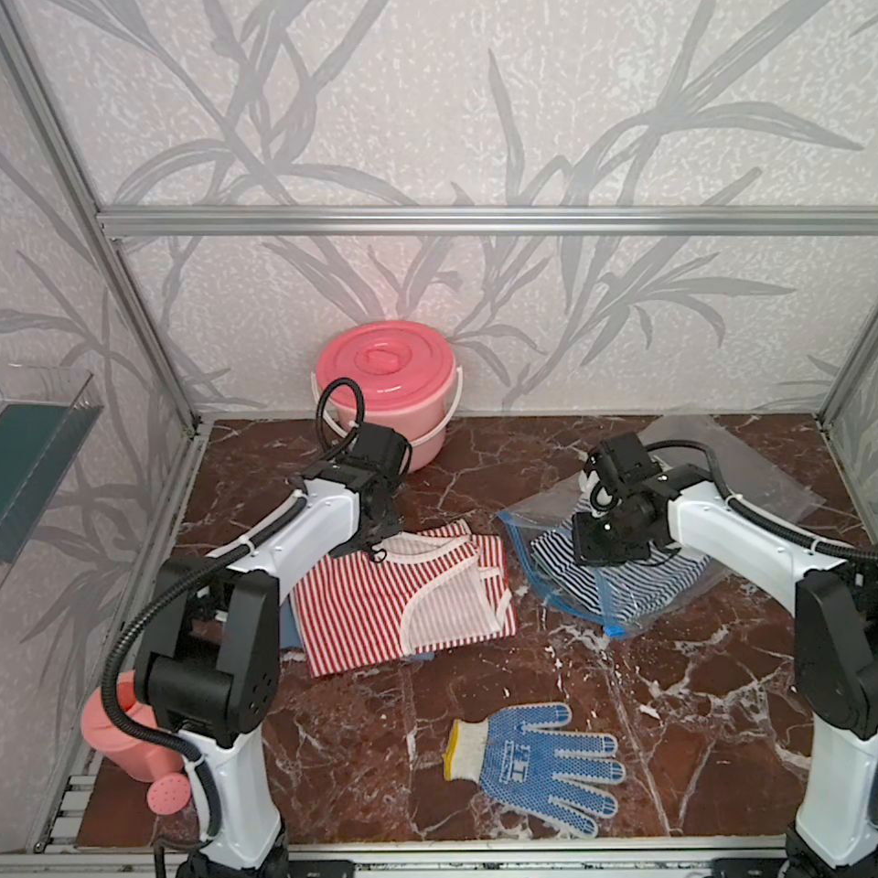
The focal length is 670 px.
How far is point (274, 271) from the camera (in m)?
1.047
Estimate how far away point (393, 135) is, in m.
0.890
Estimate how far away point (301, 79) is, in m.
0.838
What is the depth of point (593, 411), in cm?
125.9
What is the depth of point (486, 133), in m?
0.889
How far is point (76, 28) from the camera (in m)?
0.792
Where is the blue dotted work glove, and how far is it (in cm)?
(520, 757), 84.6 cm
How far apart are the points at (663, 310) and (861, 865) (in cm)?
80.1
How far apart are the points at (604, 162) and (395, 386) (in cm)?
42.9
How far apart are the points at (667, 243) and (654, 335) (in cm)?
17.1
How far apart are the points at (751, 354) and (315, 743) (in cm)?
94.0
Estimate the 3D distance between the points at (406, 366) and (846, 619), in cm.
71.2
